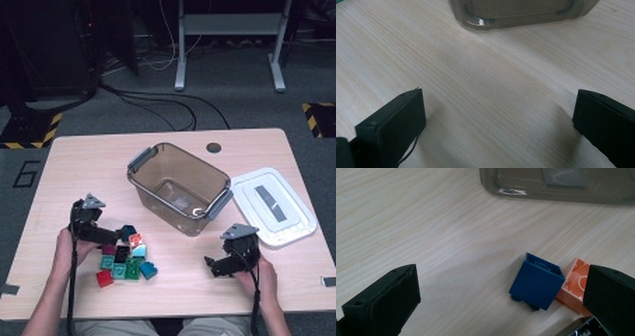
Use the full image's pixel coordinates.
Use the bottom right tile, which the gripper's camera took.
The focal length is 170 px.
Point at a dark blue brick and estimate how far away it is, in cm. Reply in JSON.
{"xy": [536, 282], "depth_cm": 12.6}
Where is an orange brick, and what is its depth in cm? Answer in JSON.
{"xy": [575, 287], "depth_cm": 12.7}
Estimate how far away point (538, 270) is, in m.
0.123
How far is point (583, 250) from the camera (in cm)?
16.4
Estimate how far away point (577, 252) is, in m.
0.163
